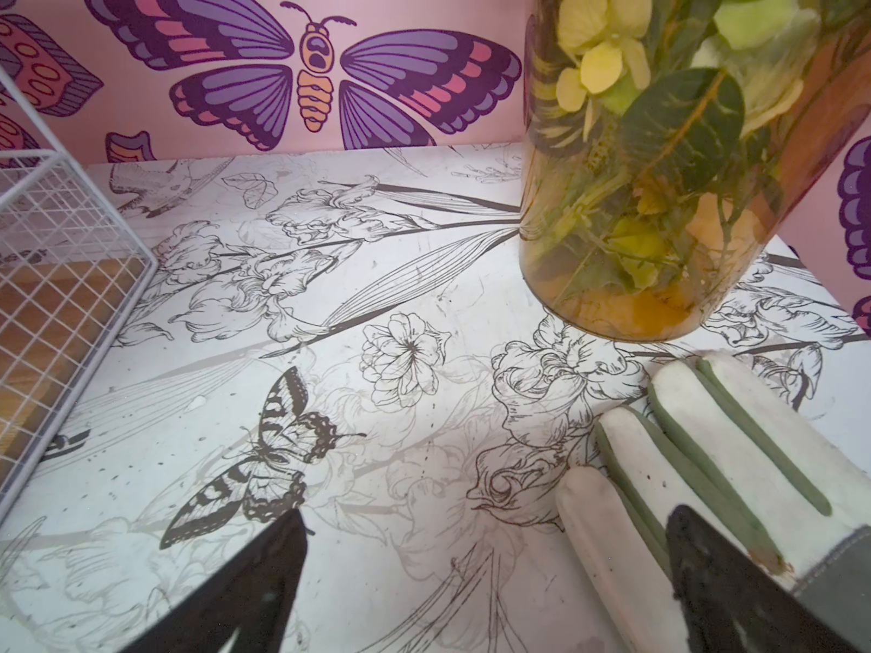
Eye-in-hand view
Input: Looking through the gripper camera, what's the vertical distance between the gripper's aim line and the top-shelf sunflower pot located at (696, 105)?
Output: Just 3.7 inches up.
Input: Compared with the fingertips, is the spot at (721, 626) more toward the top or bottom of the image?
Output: The spot at (721, 626) is nearer the bottom of the image than the fingertips.
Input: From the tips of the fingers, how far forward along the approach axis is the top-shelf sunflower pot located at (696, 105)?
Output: Approximately 3.4 inches.
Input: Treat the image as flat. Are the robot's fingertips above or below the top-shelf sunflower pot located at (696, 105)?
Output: The robot's fingertips appear below the top-shelf sunflower pot located at (696, 105) in the image.
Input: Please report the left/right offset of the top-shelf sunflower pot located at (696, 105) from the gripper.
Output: About 2.9 inches to the right.
